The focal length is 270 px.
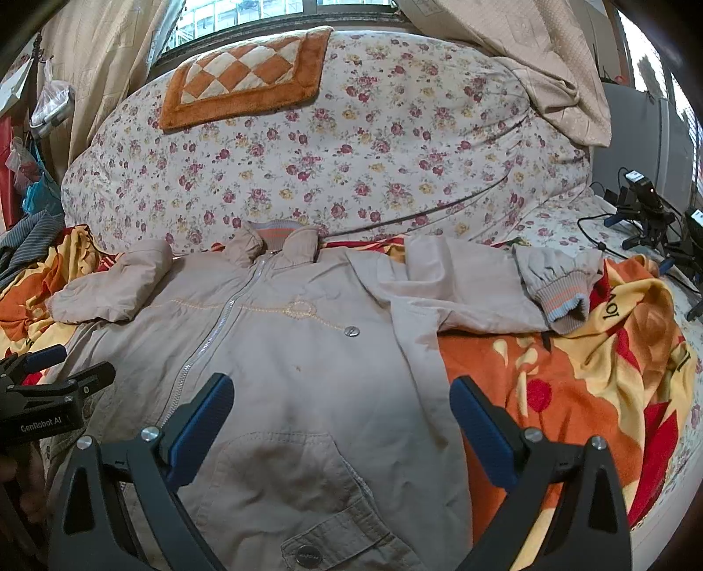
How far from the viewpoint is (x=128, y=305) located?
272 millimetres

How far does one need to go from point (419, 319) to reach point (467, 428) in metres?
0.138

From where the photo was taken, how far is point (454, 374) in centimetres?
20.7

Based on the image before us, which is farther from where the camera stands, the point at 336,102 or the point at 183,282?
the point at 336,102

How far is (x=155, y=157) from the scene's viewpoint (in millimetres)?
477

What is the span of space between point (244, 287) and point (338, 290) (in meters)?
0.125

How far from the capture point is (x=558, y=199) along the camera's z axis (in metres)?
0.439

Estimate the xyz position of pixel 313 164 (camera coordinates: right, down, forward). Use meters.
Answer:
(-0.051, -0.261, 0.470)

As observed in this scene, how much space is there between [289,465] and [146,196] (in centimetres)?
65.7

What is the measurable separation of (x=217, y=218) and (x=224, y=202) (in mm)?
34

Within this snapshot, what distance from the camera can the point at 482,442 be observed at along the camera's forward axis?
0.073 metres

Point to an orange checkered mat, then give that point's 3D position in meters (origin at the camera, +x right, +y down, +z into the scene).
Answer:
(246,79), at (-0.202, -0.477, 0.411)

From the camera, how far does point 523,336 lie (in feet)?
0.779

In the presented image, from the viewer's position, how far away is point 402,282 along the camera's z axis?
0.277 metres

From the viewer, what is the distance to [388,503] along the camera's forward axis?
0.410ft

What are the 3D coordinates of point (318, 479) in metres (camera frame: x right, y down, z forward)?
(-0.013, 0.111, 0.140)

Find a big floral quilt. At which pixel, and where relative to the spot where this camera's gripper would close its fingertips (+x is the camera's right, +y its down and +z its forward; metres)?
[330, 145], offset (-0.021, -0.347, 0.349)

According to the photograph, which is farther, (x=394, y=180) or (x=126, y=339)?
(x=394, y=180)

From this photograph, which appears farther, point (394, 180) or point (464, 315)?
point (394, 180)
